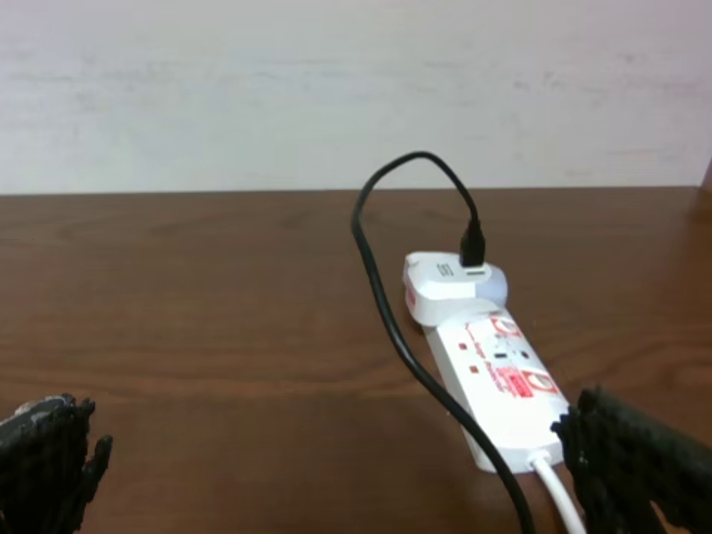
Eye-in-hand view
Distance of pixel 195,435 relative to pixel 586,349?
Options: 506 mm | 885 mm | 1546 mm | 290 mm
290 mm
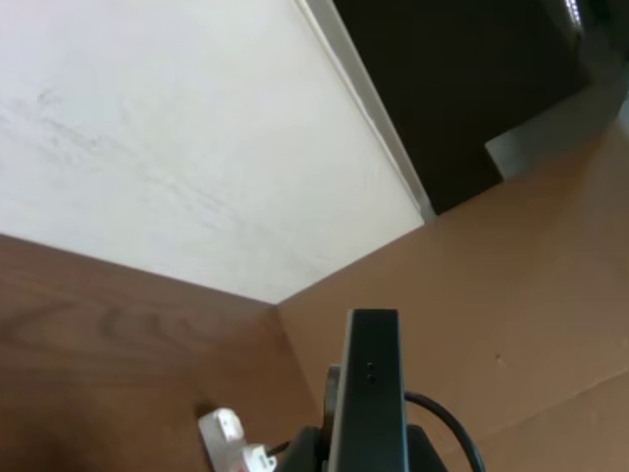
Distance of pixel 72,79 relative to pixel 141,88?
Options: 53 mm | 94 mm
53 mm
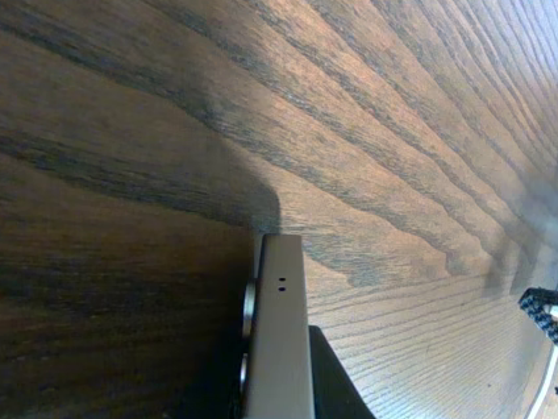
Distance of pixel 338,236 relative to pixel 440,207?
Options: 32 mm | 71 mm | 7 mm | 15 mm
71 mm
